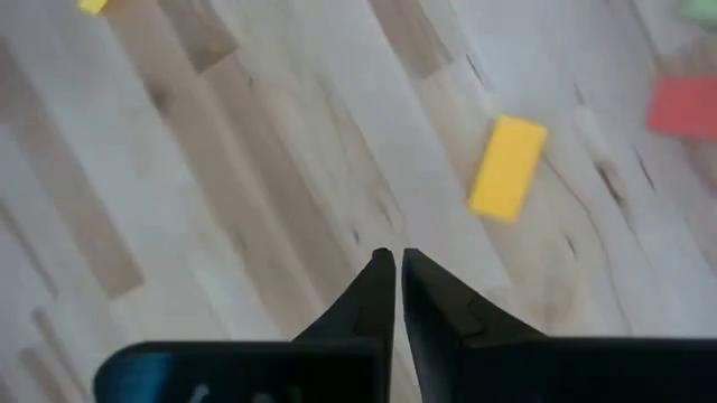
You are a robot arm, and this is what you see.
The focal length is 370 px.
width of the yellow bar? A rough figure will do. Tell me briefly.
Maybe 3 centimeters.
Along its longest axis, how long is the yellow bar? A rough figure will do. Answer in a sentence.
I make the yellow bar about 6 centimeters.
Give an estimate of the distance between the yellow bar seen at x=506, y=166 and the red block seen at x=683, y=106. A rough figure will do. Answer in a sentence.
They're about 10 centimeters apart.
